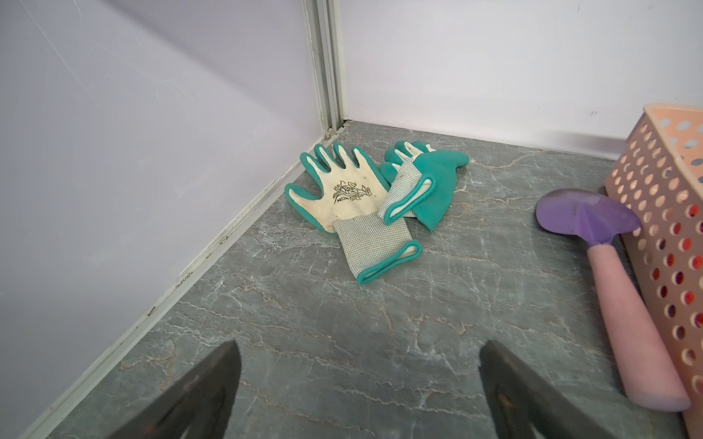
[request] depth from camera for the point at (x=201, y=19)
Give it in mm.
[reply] approx. 255mm
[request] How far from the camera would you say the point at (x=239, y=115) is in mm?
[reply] approx. 319mm
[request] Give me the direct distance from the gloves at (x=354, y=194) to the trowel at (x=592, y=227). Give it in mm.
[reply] approx. 223mm
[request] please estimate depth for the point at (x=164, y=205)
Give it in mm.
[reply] approx. 262mm
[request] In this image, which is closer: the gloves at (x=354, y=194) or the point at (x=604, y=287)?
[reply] the point at (x=604, y=287)
